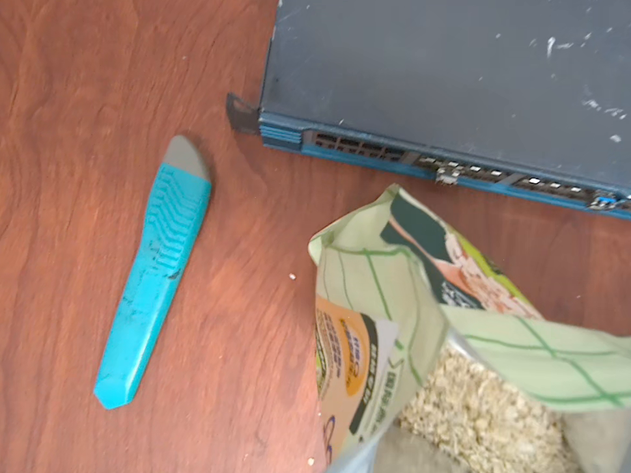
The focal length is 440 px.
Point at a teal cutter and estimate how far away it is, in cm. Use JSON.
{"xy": [180, 189], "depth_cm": 26.8}
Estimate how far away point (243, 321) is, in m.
0.28
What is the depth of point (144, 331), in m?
0.27
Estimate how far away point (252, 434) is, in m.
0.28
